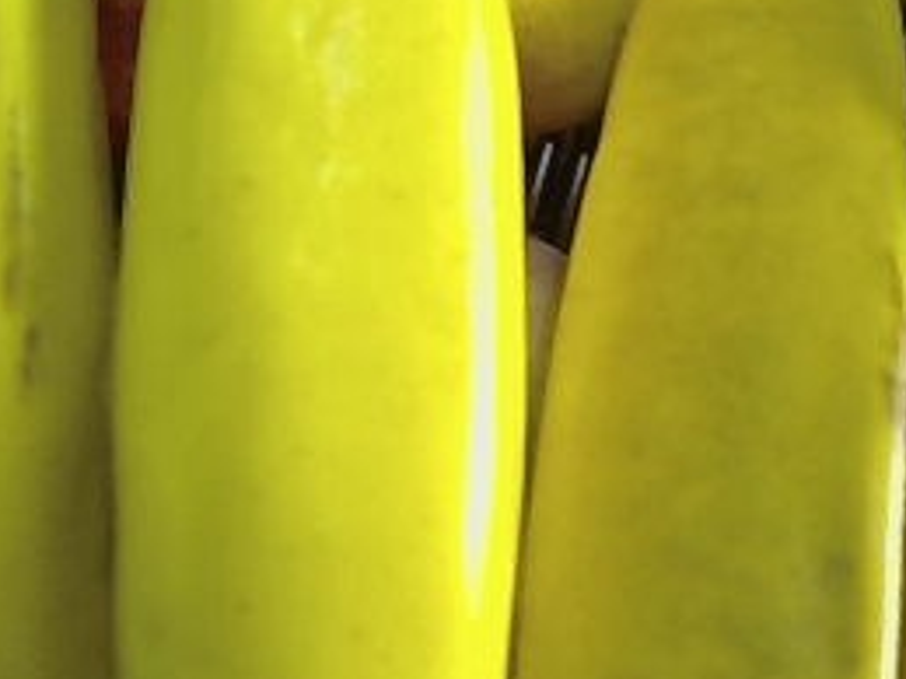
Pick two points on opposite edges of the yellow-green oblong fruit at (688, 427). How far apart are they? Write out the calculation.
Actual size ~ 3.5 cm
Edge pixels: (545, 418), (905, 442)
Size in the image = sqrt((905 - 545)**2 + (442 - 418)**2) = 361 px
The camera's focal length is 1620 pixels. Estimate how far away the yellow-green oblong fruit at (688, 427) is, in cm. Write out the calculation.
Distance = focal length * actual size / size in the image = 1620 * 3.5 / 361 = 15.7 cm
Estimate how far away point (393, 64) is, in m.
0.157
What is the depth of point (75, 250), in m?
0.164
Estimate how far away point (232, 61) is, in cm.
15.7
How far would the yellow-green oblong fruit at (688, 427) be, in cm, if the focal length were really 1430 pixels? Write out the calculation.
Distance = focal length * actual size / size in the image = 1430 * 3.5 / 361 = 13.9 cm
